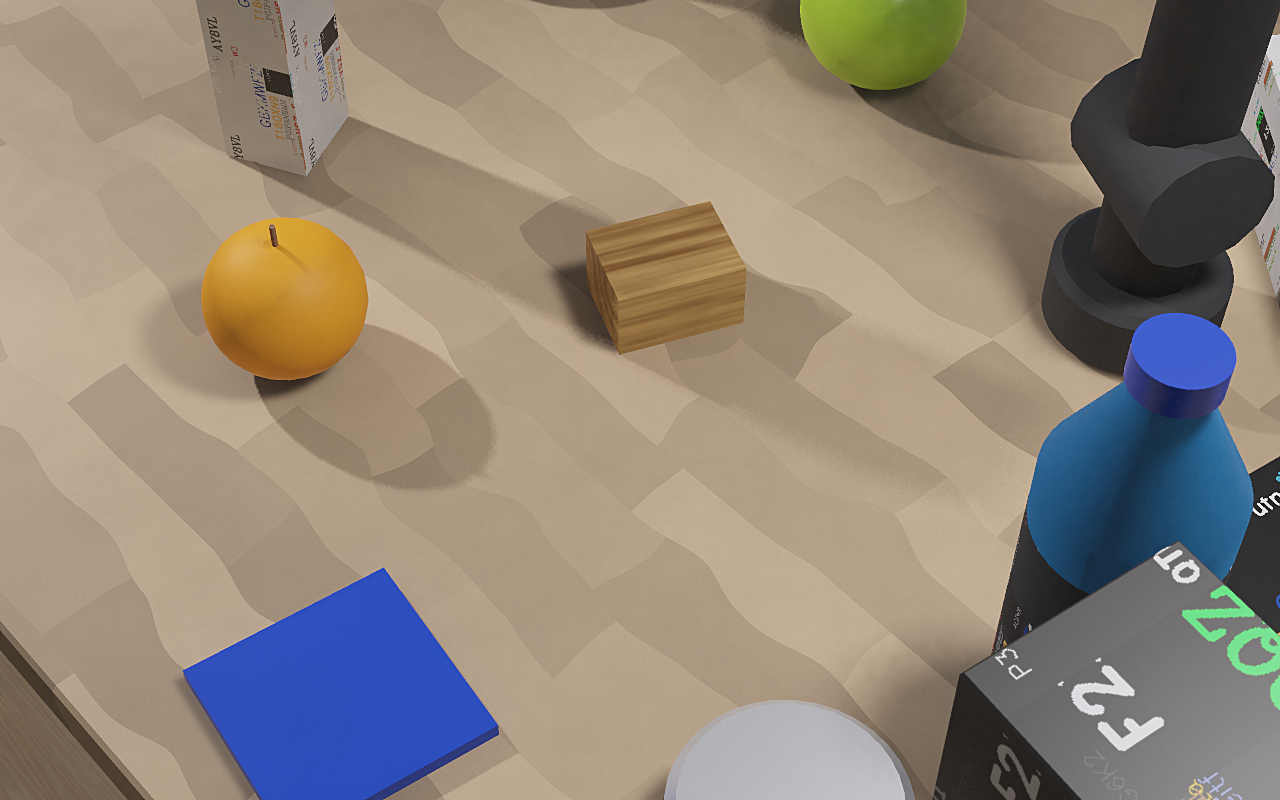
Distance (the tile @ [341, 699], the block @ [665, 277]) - 22.4 cm.
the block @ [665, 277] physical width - 6.6 cm.
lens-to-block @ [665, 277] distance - 84.9 cm.
